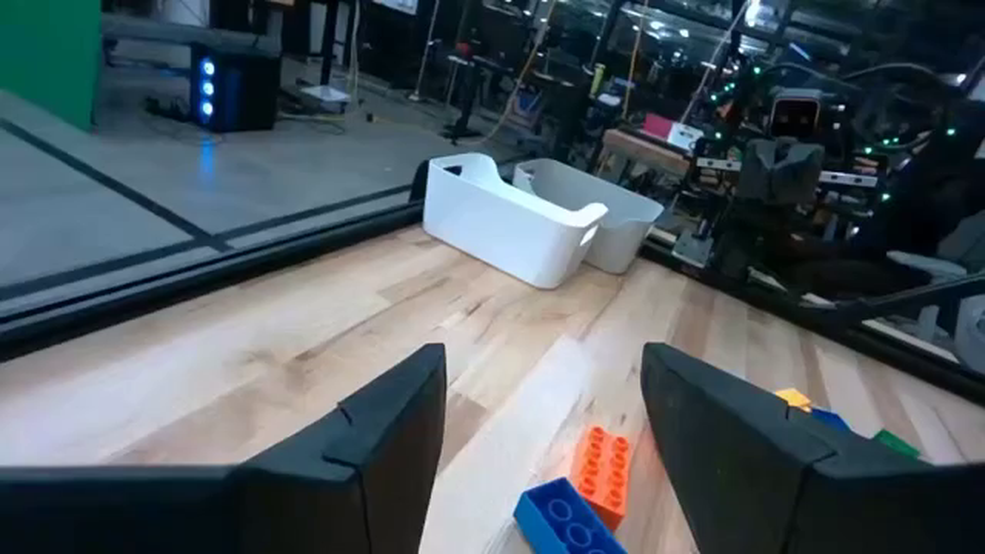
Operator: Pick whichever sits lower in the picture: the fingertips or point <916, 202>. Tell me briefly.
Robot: The fingertips are lower in the picture.
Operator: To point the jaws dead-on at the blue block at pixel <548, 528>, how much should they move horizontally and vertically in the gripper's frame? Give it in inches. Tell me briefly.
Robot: Move the gripper 0.6 in right and 5.5 in down.
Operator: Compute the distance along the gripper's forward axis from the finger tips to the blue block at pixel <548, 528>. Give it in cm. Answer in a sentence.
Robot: The fingertips would come level with the blue block at pixel <548, 528> after a forward move of 8.8 cm.
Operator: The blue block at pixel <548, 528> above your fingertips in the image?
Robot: No.
